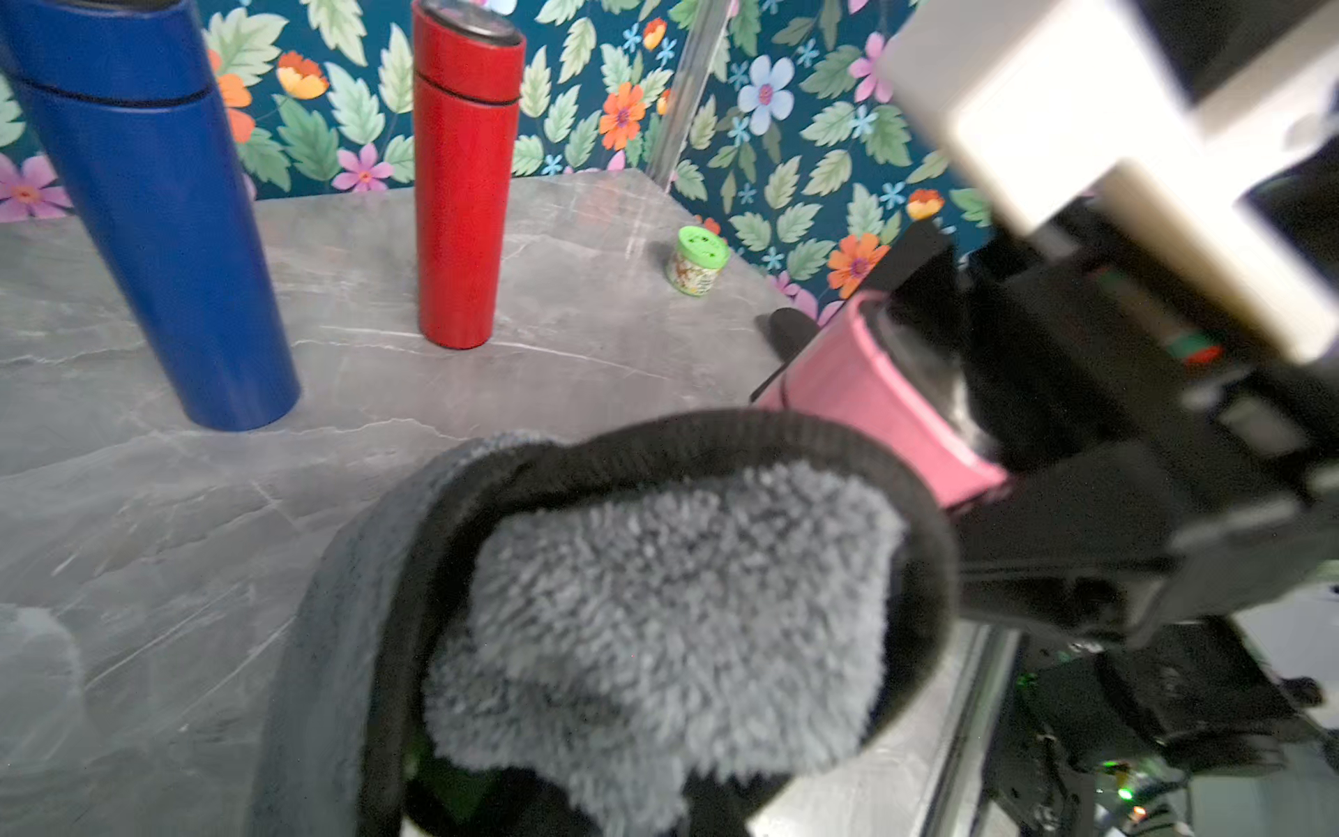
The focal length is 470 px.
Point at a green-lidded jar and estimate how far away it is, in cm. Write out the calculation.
Position in the image: (699, 257)
Edge pixels: (686, 293), (708, 231)
Apparent size = sqrt((708 - 686)**2 + (293 - 231)**2) = 66 px
Real size ~ 8.3 cm
Distance from the camera = focal length * real size / apparent size = 470 * 8.3 / 66 = 59.1 cm
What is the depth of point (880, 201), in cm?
62.4
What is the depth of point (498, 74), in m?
0.274
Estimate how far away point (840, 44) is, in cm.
59.5
